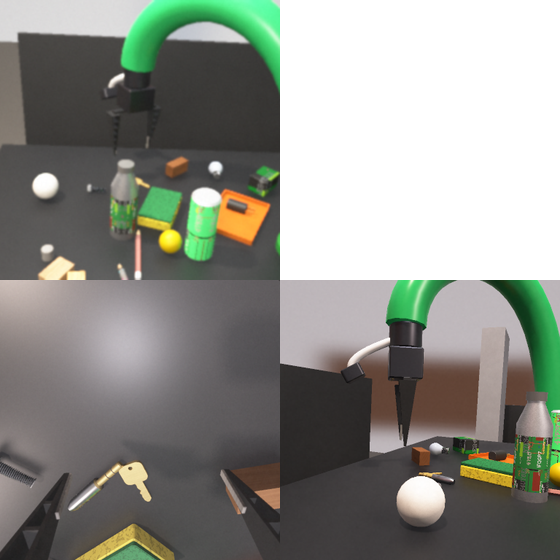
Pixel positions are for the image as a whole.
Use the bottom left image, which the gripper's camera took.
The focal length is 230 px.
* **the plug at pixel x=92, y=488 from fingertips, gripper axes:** Left: 4.4 cm, down: 5.4 cm, forward: 5.1 cm.
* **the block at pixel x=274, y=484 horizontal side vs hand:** Right.
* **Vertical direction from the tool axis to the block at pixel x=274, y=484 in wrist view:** Down.
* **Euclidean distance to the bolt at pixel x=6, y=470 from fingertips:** 13.0 cm.
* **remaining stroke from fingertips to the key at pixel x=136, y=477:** 5.8 cm.
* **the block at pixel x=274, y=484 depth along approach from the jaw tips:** 3.2 cm.
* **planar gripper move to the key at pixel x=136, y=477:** Left: 0.5 cm, down: 4.7 cm.
